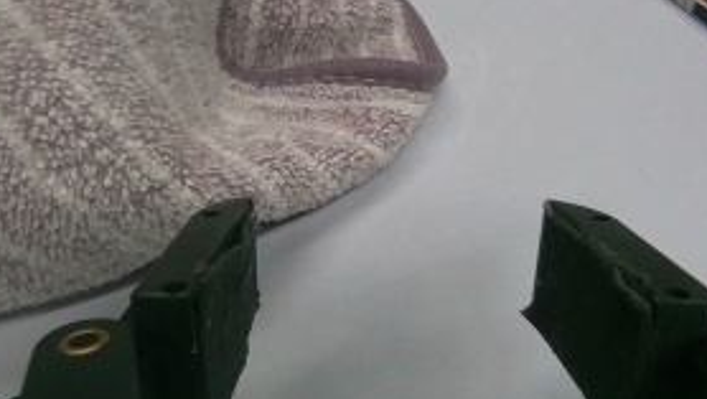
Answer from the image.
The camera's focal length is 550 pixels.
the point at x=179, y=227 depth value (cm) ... 11.4
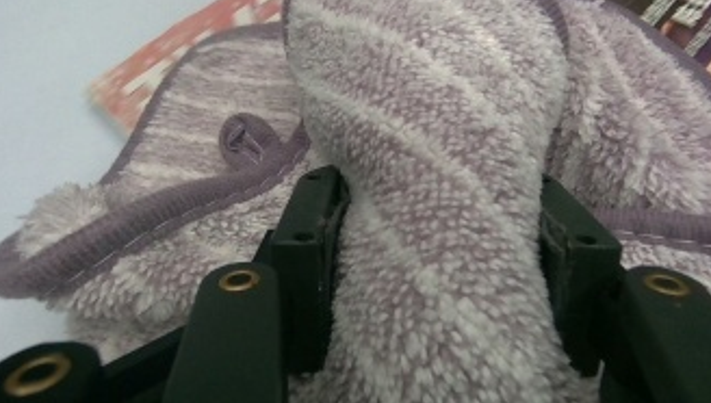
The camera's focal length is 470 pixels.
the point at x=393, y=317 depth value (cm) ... 6.9
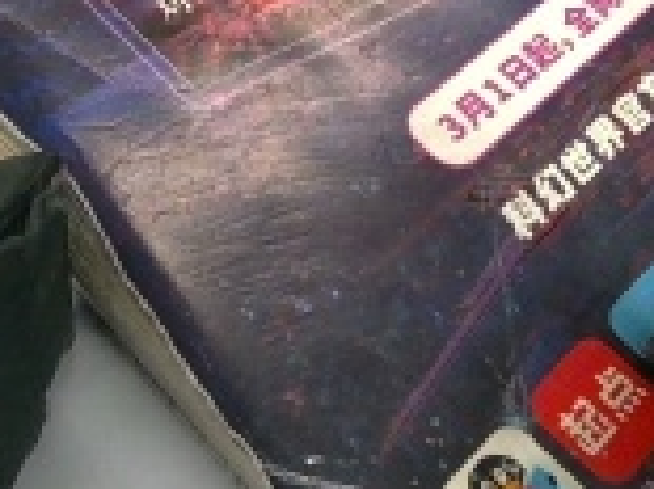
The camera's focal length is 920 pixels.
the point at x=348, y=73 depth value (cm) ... 11.7
